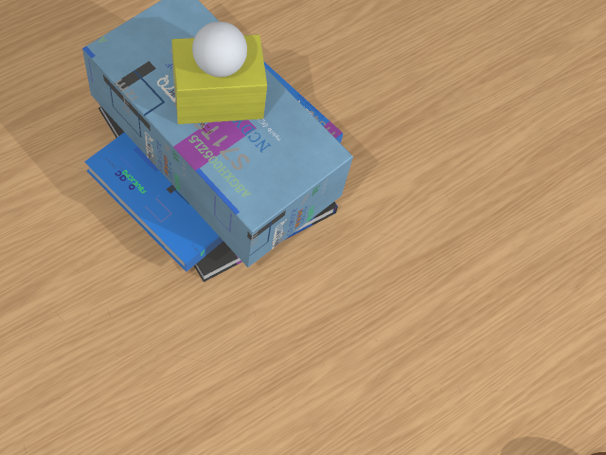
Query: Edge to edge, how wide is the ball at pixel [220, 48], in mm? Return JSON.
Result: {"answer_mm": 42}
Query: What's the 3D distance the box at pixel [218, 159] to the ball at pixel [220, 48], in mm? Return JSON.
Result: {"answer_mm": 101}
